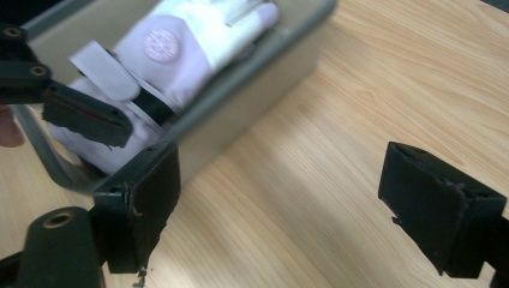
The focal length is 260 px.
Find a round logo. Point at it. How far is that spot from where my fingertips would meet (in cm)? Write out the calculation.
Where the fingertips would meet: pixel (274, 159), depth ≈ 11.2 cm
Round logo: pixel (162, 45), depth ≈ 22.2 cm
Ahead = object depth − fingertip depth = 22.2 − 11.2 = 11.0 cm
Right of the fingertips ≈ -8.7 cm
Down from the fingertips ≈ -9.1 cm
Distance = √(ahead² + right² + down²) = √(11.0² + (-8.7)² + (-9.1)²) = 16.7 cm
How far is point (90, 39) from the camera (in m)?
0.269
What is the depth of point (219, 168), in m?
0.251
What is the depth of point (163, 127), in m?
0.207
